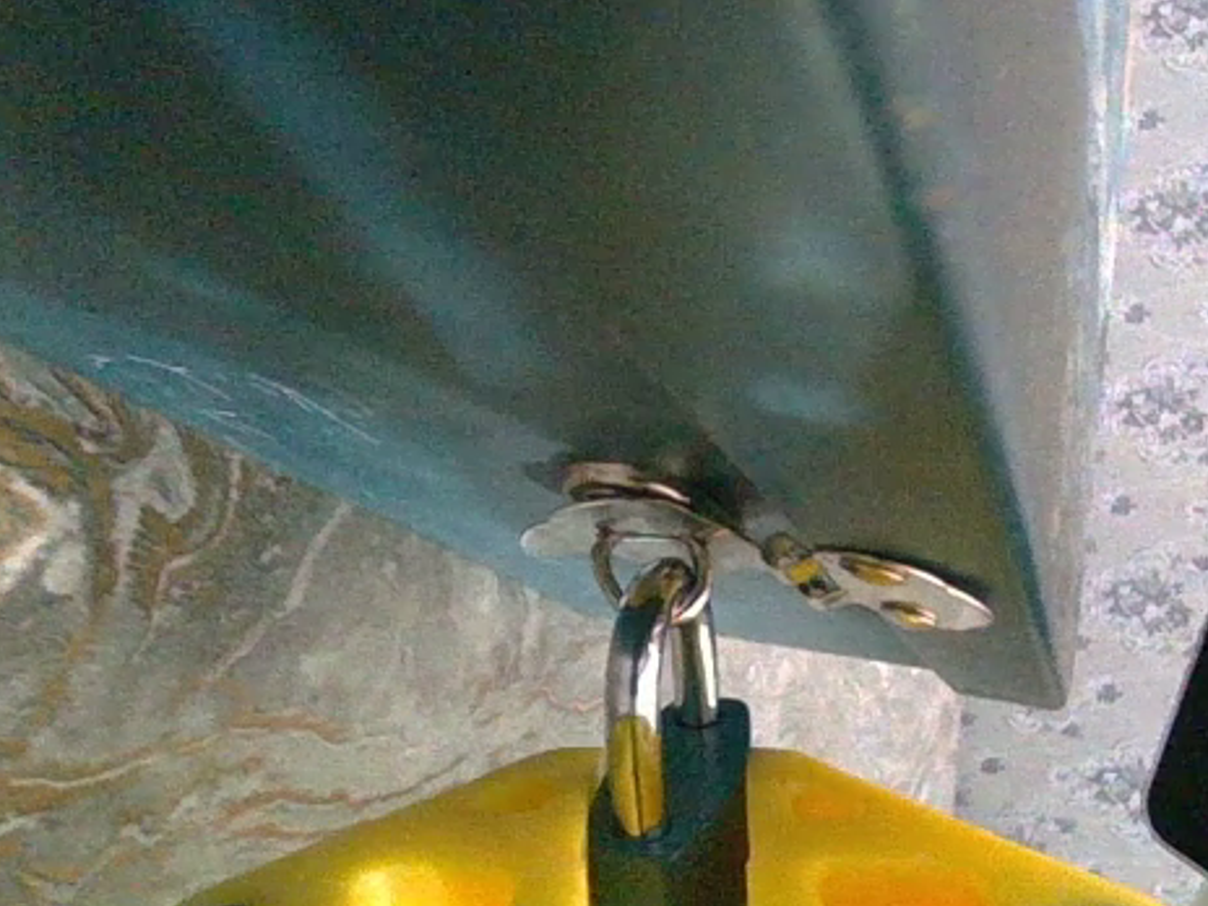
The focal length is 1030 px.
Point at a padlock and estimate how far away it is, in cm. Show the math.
Position in the image: (667, 816)
Opposite edges: (592, 804), (745, 804)
Span in pixels = 745 - 592 = 153 px
Real span ≈ 1.2 cm
Depth = focal length · real span / span in pixels = 1030 · 1.2 / 153 = 8.1 cm
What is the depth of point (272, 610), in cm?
10.7
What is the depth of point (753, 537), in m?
0.088
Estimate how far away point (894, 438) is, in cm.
6.2
